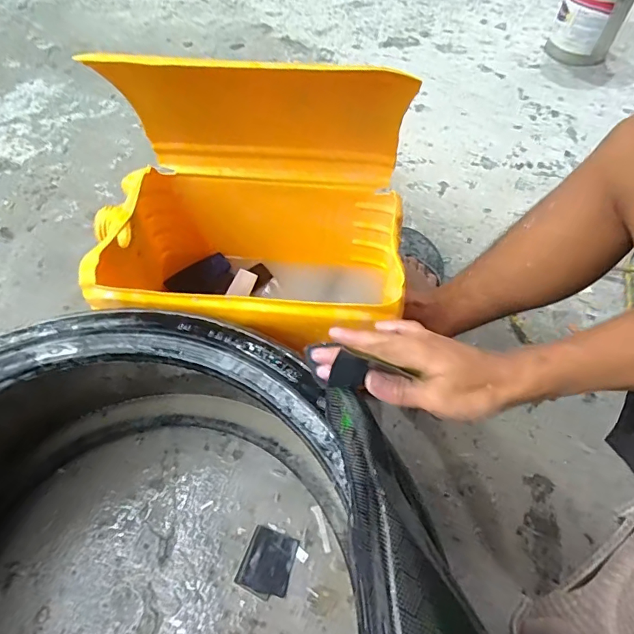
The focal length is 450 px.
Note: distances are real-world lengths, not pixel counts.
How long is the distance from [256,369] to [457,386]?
0.203 m

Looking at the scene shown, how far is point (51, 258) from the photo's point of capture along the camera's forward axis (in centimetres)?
85.9

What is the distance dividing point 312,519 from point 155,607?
216mm

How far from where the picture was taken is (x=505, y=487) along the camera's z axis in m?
0.636

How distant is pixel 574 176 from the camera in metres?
0.465

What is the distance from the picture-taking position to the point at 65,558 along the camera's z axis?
58.1 cm

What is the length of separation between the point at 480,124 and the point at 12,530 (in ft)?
3.899

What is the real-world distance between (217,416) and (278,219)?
321mm

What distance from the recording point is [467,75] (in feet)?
3.962

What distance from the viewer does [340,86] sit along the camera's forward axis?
0.462m

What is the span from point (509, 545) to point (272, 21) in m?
1.464

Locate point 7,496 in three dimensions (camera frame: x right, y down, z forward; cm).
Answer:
(-41.1, 23.9, 59.9)

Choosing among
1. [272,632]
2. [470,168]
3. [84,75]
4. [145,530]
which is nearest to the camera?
[272,632]

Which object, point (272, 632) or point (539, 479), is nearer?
point (272, 632)

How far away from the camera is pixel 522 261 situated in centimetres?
51.5

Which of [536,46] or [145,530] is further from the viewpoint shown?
[536,46]

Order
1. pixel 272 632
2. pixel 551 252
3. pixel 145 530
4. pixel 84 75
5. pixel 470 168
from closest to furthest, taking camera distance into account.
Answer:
pixel 551 252
pixel 272 632
pixel 145 530
pixel 470 168
pixel 84 75

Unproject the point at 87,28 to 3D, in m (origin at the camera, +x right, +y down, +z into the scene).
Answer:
(-0.668, -0.841, 1.314)

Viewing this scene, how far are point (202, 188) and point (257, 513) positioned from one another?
0.477 meters

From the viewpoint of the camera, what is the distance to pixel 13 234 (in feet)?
2.927

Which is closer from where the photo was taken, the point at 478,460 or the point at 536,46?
the point at 478,460

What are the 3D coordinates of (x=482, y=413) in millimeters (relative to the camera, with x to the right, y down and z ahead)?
(128, 75, 351)

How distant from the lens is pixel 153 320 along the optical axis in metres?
0.490
